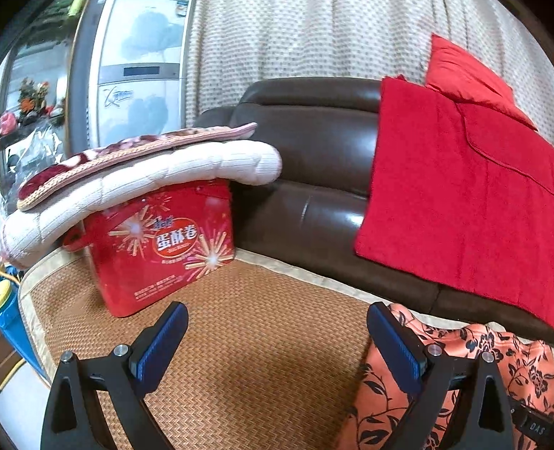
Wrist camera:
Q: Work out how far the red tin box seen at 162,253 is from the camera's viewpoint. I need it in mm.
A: Roughly 348mm
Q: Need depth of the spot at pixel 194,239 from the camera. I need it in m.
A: Roughly 0.405m
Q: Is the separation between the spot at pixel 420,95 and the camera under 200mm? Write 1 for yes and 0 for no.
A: 0
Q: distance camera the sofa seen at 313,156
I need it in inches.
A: Roughly 21.0in
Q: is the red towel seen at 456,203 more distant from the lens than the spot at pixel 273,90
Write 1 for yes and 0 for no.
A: 0
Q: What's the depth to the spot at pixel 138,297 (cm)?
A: Roughly 31.0cm
